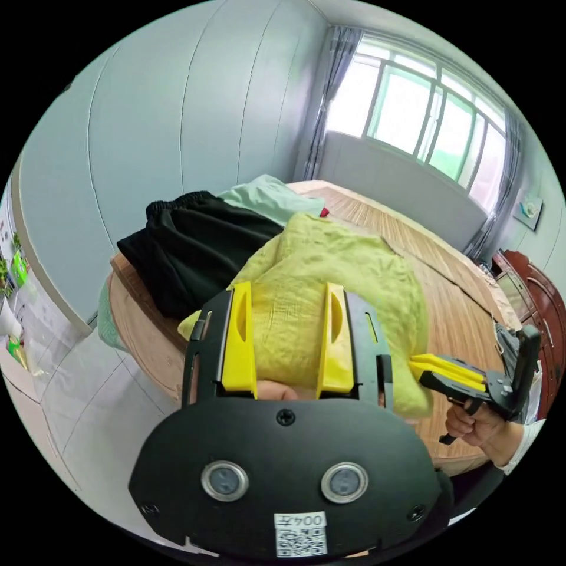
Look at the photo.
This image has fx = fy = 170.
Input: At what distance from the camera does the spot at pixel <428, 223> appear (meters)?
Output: About 1.814 m.
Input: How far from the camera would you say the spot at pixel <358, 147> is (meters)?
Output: Estimated at 1.782 m.
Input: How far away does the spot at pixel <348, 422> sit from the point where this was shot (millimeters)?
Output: Maybe 43 mm.
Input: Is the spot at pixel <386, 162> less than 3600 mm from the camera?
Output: Yes.
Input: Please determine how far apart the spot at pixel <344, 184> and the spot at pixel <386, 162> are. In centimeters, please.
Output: They're about 76.3 cm apart.
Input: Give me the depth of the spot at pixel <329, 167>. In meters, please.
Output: The spot at pixel <329, 167> sits about 2.171 m away.
